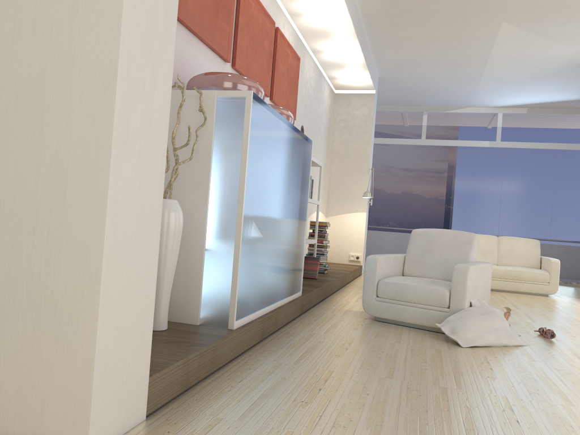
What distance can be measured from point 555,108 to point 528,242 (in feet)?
12.5

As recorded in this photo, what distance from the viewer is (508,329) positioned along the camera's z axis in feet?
12.8

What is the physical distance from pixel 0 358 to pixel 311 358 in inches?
69.4

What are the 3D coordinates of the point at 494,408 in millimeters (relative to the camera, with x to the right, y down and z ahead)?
(973, 908, 2386)

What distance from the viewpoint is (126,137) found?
5.57 feet

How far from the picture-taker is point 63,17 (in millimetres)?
1691

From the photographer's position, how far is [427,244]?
15.8 feet

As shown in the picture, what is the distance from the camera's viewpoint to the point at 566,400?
2.59m

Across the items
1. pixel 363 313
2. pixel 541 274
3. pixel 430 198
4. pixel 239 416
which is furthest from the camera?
pixel 430 198

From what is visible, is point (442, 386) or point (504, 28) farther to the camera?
point (504, 28)

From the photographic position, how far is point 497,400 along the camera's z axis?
8.22ft

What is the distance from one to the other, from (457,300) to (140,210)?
2.98 metres

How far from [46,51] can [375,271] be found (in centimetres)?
333

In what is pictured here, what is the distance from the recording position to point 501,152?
1066 cm

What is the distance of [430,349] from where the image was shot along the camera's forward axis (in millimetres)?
3498

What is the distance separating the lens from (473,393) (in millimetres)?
2585

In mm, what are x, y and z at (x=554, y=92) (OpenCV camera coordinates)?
(4869, -2312, 9256)

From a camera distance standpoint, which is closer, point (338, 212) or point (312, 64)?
point (312, 64)

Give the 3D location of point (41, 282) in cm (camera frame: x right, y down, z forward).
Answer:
(-83, 22, 168)

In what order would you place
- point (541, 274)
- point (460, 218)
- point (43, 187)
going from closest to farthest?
point (43, 187)
point (541, 274)
point (460, 218)

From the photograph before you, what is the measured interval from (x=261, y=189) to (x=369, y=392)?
4.59 feet

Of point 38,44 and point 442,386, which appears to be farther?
point 442,386

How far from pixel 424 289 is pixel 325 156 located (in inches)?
184
